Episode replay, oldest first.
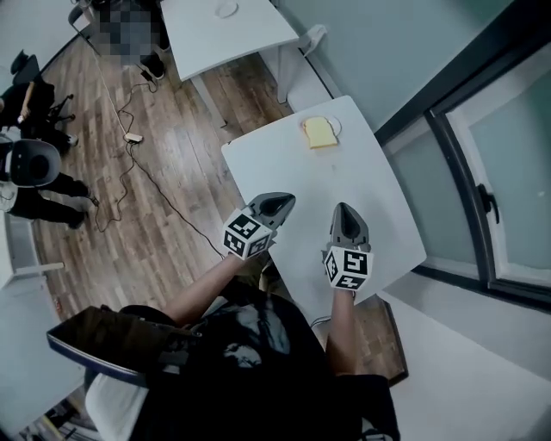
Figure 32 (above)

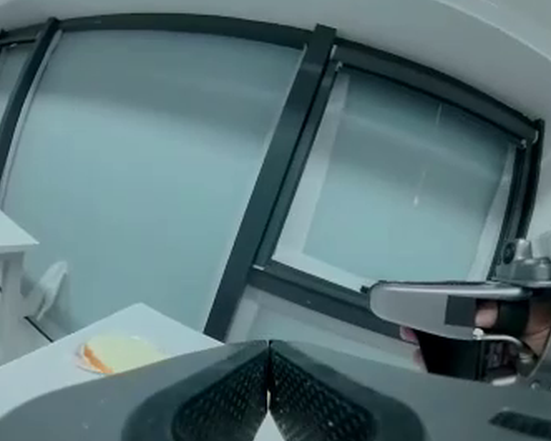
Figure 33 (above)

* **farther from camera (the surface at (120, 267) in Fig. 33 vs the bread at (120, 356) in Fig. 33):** the surface at (120, 267) in Fig. 33
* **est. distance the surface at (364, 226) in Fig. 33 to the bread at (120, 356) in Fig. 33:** 779 mm
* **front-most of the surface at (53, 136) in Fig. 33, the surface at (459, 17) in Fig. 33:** the surface at (459, 17) in Fig. 33
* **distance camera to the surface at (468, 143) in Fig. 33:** 779 mm
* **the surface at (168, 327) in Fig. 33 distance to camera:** 547 mm
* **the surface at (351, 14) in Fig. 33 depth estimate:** 656 mm
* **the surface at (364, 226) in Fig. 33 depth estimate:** 838 mm
